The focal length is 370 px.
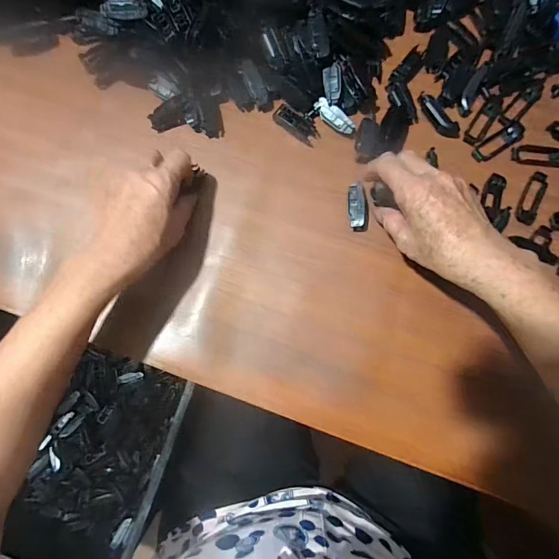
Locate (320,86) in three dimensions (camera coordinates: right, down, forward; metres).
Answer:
(0.042, -0.199, 0.379)

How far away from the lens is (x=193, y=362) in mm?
356

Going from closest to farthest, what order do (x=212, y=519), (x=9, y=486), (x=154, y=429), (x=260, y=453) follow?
1. (x=9, y=486)
2. (x=212, y=519)
3. (x=260, y=453)
4. (x=154, y=429)

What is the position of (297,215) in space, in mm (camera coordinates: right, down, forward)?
(17, -67, 382)

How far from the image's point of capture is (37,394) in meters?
0.262

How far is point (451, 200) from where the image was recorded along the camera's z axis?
29.5cm

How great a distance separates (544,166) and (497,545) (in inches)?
17.16

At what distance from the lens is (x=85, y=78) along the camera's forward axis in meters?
0.394

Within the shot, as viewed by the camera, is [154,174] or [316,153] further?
[316,153]

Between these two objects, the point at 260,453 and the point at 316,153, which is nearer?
the point at 316,153

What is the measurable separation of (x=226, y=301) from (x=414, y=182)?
0.201 metres

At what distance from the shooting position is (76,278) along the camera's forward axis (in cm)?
27.8

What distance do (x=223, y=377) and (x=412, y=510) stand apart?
34.2cm

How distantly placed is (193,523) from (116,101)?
0.473 metres

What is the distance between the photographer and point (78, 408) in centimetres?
70.2

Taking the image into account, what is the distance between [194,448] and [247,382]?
32.6 centimetres

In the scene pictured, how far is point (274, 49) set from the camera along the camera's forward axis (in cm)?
36.8

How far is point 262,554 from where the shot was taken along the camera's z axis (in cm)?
30.2

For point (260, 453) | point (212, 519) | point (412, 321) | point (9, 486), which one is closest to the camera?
point (9, 486)

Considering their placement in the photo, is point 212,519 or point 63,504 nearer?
point 212,519

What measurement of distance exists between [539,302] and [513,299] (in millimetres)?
15

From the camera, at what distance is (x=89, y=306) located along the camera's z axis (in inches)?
10.81

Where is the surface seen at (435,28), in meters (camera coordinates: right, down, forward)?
(0.172, -0.276, 0.408)
